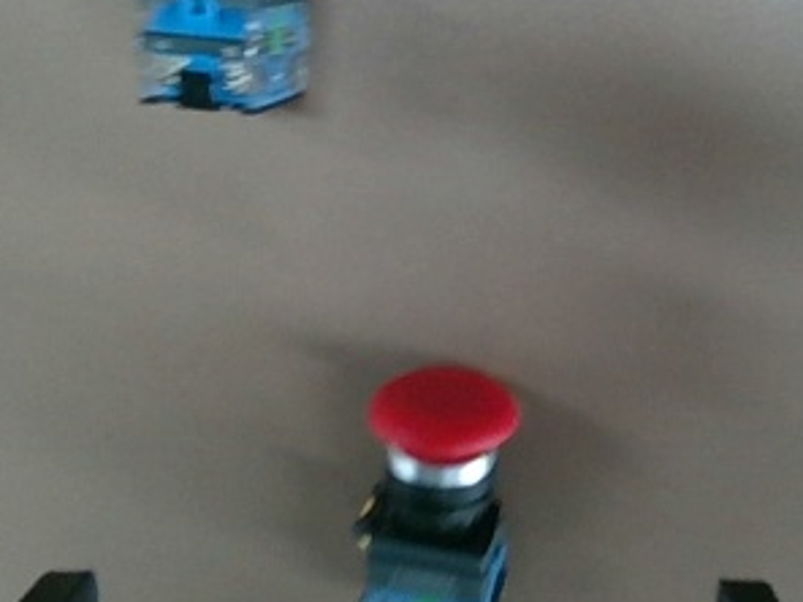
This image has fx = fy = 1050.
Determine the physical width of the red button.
3.8 centimetres
